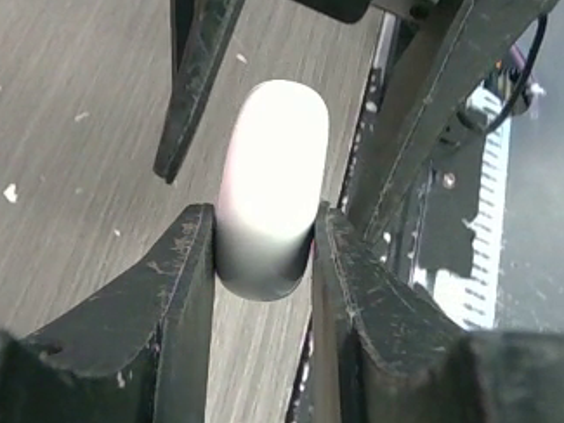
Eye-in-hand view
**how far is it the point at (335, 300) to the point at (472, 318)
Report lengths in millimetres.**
Just about 403 mm.

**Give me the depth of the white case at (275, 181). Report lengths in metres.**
0.13 m, roughly.

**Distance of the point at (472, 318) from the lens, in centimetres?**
47 cm.

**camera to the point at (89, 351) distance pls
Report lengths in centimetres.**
Approximately 7 cm.

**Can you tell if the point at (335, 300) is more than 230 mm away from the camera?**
No

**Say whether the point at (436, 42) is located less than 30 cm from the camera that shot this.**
Yes

